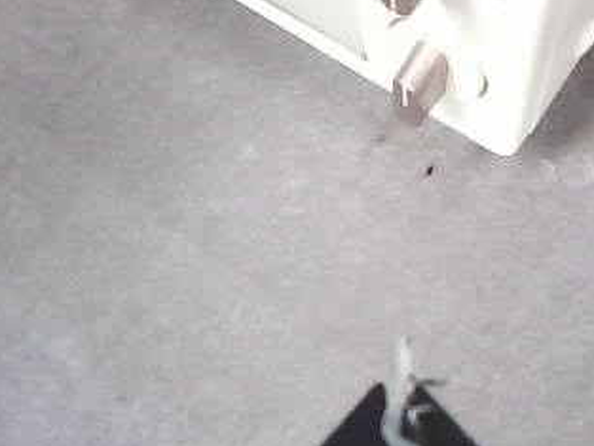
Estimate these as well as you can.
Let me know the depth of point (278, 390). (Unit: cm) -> approximately 33.4 cm
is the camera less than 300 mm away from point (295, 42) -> no
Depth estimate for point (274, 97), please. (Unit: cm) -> approximately 36.7 cm
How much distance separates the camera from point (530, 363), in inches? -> approximately 12.7 in
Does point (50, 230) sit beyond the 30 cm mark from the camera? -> yes
